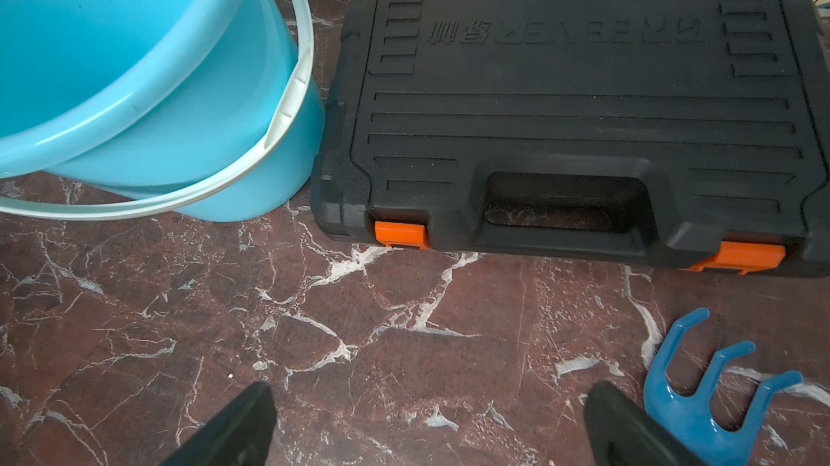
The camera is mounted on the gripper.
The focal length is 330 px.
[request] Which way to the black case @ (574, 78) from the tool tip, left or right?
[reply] right
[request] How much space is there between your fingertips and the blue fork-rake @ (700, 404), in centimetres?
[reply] 24.9
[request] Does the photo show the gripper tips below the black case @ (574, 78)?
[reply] yes
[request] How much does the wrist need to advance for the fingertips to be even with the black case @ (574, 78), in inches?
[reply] 7.6
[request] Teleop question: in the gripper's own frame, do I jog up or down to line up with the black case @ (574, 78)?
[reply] up
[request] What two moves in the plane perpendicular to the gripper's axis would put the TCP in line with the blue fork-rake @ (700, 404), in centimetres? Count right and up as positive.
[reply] [19.3, -13.0]
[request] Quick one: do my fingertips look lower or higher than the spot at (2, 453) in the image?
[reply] higher
